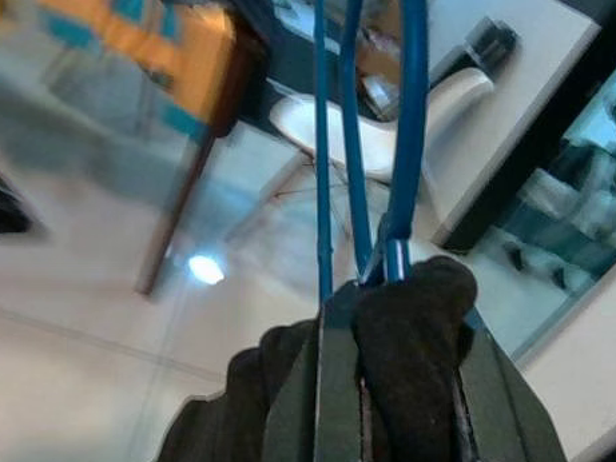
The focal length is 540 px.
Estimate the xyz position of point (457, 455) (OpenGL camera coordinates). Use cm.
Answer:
(1.9, -2.8, -6.8)

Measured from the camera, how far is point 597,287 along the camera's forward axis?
120.3 cm

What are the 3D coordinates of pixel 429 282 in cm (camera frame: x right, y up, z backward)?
(2.0, -0.8, -8.9)

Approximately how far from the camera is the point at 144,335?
3.933 ft

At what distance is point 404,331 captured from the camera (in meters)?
0.078

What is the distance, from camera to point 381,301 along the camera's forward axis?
0.084 meters

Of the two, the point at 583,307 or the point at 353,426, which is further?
the point at 583,307

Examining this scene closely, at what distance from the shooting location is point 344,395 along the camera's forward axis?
71 mm

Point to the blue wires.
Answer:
[373, 84]

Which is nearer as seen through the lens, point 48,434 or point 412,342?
point 412,342

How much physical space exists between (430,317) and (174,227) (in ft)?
3.685

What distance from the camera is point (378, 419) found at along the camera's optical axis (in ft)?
0.233

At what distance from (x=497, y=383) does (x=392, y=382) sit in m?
0.016

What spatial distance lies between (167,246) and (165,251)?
0.047 ft

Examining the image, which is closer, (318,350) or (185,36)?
(318,350)

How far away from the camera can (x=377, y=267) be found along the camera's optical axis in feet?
0.337

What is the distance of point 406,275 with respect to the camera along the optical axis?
0.097m
